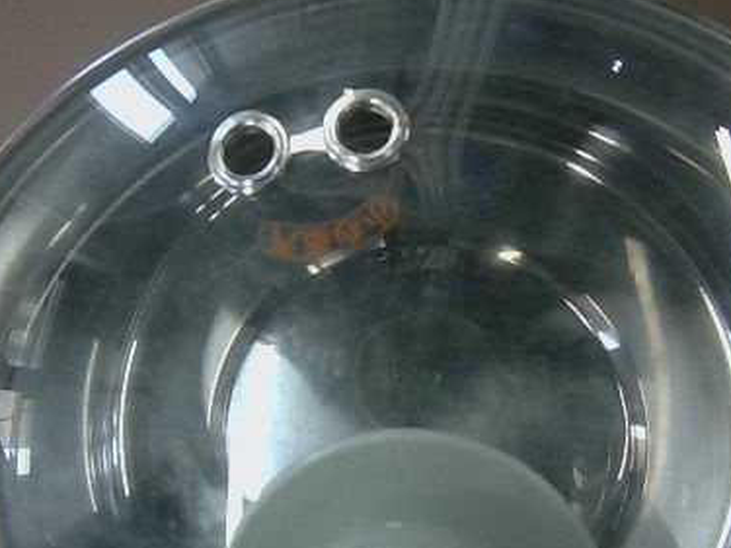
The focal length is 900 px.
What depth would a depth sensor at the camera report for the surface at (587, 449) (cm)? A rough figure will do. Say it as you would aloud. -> twenty-six centimetres
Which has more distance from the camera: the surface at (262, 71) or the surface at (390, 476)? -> the surface at (262, 71)
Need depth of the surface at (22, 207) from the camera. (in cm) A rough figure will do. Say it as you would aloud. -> nineteen centimetres
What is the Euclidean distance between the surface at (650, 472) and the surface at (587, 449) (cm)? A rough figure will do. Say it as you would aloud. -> two centimetres
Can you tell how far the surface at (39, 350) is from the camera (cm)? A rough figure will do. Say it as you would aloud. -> twenty-one centimetres
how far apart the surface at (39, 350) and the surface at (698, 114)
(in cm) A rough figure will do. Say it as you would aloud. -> sixteen centimetres
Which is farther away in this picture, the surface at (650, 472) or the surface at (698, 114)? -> the surface at (650, 472)
